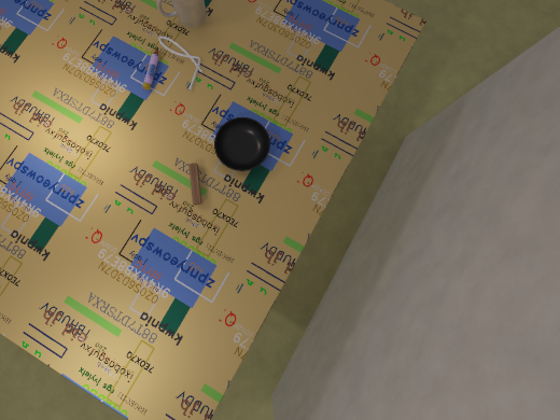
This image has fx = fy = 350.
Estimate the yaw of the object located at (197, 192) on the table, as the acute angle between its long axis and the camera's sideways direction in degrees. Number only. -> 82
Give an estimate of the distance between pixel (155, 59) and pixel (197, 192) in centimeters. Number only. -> 34
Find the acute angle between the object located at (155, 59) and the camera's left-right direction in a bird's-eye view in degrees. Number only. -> 79
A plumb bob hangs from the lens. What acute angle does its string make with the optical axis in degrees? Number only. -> 7
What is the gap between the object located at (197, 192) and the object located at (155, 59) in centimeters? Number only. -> 21
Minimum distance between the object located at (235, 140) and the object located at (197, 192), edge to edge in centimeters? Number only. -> 5
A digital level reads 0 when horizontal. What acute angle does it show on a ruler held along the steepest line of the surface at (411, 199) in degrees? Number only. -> 90
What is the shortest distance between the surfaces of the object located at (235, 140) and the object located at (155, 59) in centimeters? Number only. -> 20
